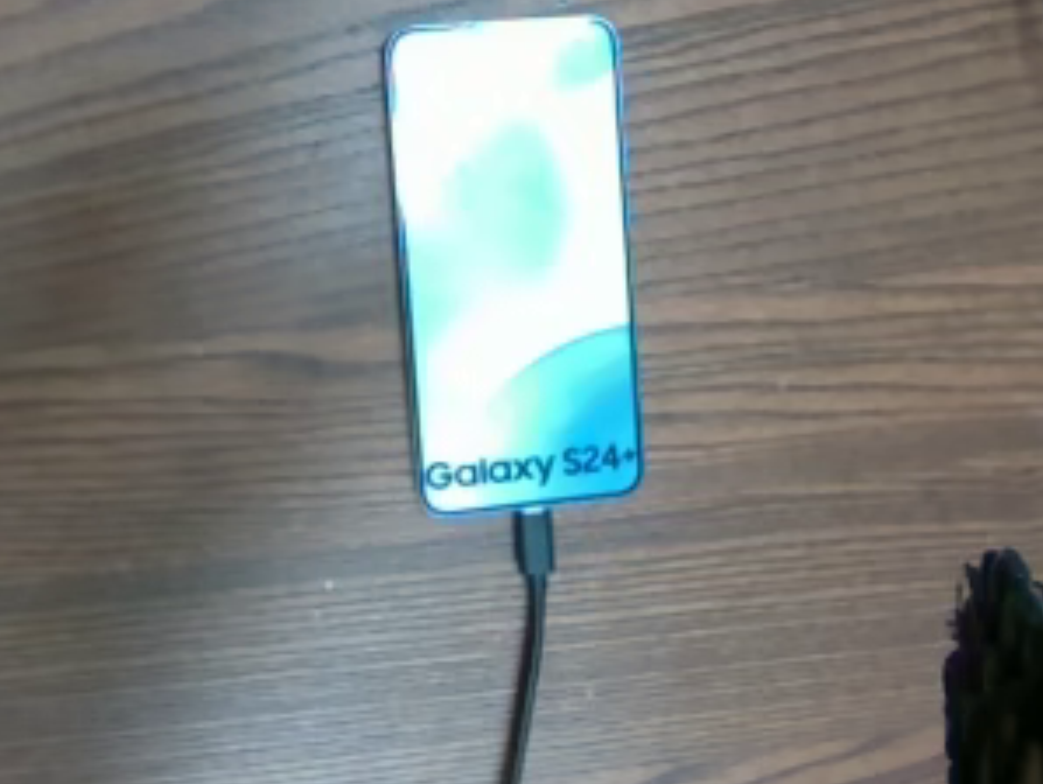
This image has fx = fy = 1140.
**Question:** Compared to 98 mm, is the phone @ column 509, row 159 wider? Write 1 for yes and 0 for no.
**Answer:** 0

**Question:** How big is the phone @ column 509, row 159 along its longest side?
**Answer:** 157 mm.

